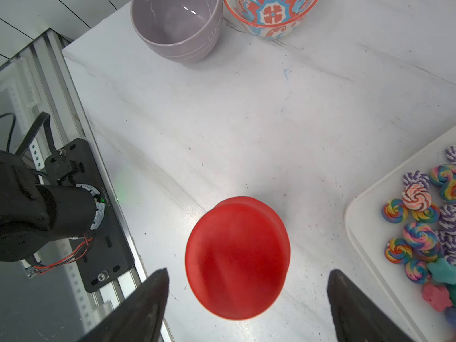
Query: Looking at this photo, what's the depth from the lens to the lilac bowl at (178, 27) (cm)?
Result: 27.1 centimeters
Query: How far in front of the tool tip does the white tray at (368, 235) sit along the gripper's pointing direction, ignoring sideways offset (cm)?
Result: 10.6 centimeters
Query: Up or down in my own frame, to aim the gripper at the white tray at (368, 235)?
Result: Down
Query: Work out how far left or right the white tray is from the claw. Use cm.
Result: 13.9 centimeters right
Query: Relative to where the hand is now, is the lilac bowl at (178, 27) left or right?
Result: Left
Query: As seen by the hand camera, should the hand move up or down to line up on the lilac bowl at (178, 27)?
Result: Up
